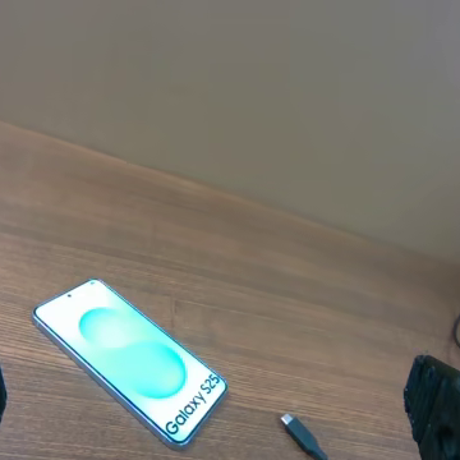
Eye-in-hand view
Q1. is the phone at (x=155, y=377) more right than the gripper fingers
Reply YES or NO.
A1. NO.

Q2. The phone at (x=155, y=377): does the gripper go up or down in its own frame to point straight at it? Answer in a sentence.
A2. In the end effector's frame, pointing straight at the phone at (x=155, y=377) requires the gripper to move down.

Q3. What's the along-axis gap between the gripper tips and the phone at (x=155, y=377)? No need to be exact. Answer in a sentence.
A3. In the pointing direction, the distance still to close between the jaws and the phone at (x=155, y=377) is 0.15 metres.

